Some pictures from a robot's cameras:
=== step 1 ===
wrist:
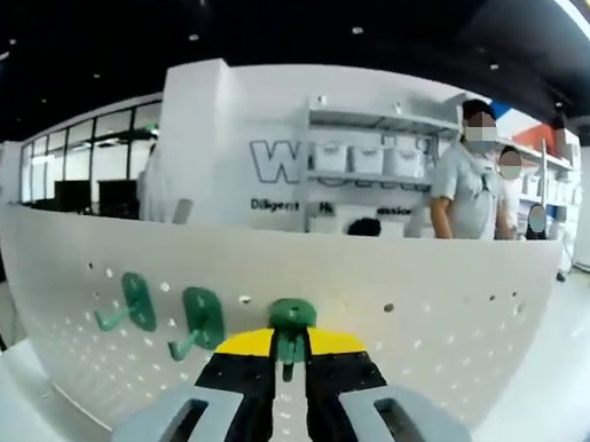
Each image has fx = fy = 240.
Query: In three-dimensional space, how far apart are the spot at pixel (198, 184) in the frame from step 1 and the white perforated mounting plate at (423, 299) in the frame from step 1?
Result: Somewhere around 255 cm.
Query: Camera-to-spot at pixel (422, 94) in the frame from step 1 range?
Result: It's 228 cm away.
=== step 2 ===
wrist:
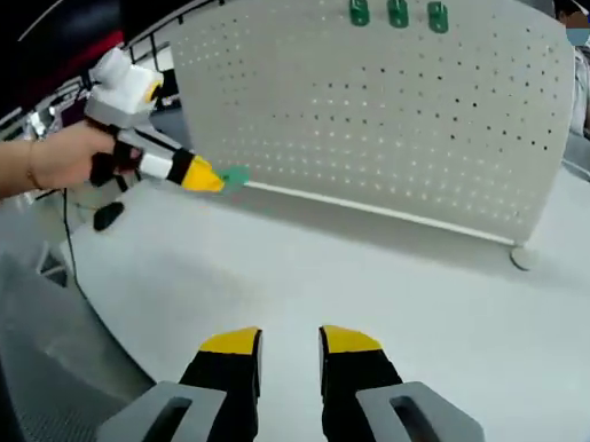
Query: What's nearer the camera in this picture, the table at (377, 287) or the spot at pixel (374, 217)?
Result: The closer one is the table at (377, 287).
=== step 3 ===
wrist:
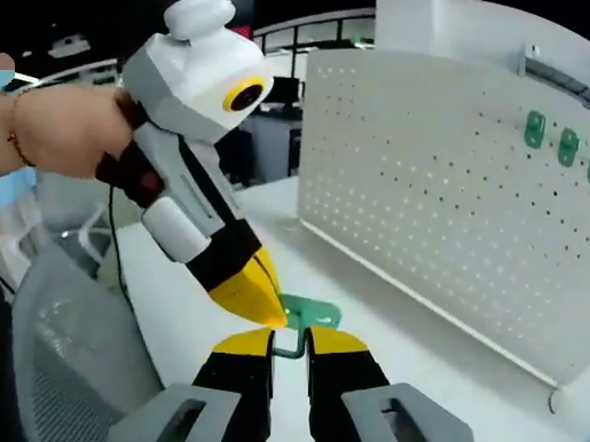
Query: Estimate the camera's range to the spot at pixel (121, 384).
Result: 20 cm from the camera.
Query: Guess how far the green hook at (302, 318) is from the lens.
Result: I'd estimate 13 cm.
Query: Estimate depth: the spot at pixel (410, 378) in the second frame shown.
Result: Close to 18 cm.
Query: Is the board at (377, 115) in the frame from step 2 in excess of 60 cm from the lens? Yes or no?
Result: no
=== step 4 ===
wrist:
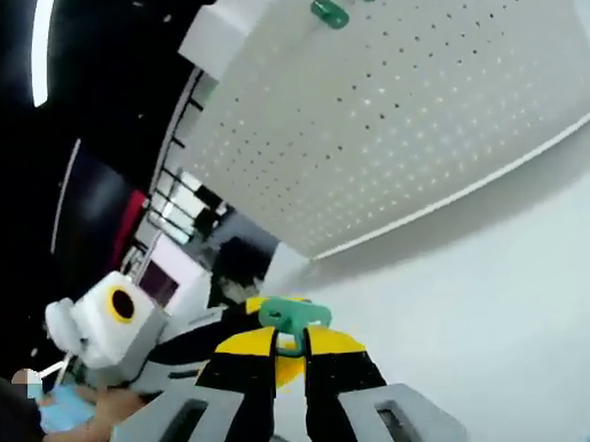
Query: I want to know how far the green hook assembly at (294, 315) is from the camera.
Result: The depth is 13 cm.
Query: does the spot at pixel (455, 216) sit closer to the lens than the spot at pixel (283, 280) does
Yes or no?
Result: yes
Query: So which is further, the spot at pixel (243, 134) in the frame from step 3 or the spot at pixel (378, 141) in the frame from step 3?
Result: I think the spot at pixel (243, 134) in the frame from step 3.
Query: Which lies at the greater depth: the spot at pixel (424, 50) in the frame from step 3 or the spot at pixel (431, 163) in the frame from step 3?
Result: The spot at pixel (424, 50) in the frame from step 3, by depth.
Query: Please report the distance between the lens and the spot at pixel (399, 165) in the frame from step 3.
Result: Close to 33 cm.
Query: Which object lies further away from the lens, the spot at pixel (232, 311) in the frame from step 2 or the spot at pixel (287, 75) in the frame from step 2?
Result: I think the spot at pixel (287, 75) in the frame from step 2.
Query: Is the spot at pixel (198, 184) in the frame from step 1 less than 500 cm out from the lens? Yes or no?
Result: yes
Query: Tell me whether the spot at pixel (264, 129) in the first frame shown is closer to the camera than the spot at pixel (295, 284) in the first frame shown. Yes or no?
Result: no
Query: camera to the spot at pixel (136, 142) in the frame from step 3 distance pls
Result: I'd estimate 9 cm.
